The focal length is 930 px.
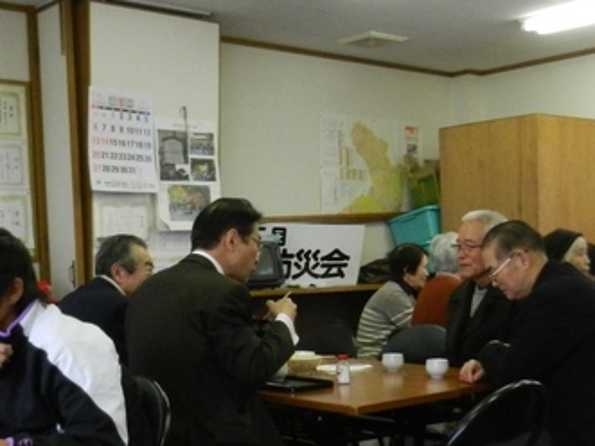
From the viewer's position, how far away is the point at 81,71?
16.8ft

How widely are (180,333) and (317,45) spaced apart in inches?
153

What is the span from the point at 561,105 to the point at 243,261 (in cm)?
418

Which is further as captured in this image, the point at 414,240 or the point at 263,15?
the point at 414,240

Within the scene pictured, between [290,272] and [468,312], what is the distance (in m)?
2.48

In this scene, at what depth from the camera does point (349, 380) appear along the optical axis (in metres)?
3.13

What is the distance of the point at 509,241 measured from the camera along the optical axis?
3.12 metres

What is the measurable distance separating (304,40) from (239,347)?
3777mm

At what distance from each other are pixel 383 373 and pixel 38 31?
3.11 m

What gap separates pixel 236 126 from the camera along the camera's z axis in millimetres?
6080

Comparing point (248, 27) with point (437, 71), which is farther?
point (437, 71)

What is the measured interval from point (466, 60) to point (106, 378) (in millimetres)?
5189

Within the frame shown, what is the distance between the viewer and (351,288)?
247 inches

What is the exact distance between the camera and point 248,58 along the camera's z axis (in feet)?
20.2

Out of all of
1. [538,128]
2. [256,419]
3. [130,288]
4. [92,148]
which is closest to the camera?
[256,419]

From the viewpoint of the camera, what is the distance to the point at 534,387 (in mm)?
2567

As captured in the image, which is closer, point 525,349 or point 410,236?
point 525,349

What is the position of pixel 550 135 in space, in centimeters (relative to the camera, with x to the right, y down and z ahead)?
(166, -57, 603)

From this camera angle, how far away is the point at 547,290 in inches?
114

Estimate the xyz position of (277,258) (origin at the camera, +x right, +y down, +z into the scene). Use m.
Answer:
(-0.12, 0.22, 5.72)

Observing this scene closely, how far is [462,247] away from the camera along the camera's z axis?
3.95 metres

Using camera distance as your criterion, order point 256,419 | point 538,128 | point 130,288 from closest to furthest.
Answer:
point 256,419, point 130,288, point 538,128

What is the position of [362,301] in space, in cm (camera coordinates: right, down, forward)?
(46, 56, 666)
